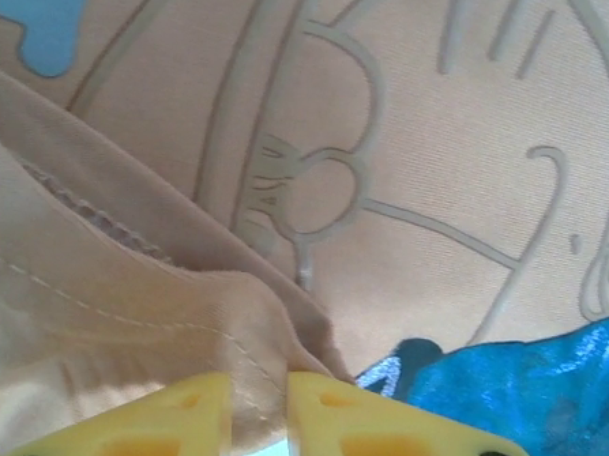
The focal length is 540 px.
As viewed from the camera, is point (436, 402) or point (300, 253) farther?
point (436, 402)

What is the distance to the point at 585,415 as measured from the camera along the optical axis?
0.468ft

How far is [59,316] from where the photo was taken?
0.268 feet

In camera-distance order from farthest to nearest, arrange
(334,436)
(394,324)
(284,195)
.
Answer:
(394,324) > (284,195) > (334,436)

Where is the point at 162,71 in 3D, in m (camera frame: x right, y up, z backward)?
(-0.021, 0.023, -0.076)

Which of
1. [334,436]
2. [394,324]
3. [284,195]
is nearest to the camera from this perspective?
[334,436]

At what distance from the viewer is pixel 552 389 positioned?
135 millimetres

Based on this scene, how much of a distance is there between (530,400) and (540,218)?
50 mm

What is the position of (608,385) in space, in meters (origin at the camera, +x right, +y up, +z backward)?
(0.074, -0.038, -0.139)

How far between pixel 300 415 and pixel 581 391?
0.092 metres

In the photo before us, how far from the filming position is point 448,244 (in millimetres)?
107

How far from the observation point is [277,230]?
3.75 inches

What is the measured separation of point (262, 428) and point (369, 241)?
3.9cm

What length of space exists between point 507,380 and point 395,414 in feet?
0.213

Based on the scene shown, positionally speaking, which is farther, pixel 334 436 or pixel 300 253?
pixel 300 253

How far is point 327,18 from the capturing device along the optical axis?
0.079 m

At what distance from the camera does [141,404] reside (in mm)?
76

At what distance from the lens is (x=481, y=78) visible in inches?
3.61

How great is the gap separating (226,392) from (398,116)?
0.173 feet

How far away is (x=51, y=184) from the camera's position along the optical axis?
0.076 meters

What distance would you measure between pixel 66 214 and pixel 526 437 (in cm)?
12.5

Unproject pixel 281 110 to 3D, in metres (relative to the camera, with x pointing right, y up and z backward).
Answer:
(-0.004, 0.019, -0.085)

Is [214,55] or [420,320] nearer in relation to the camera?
[214,55]
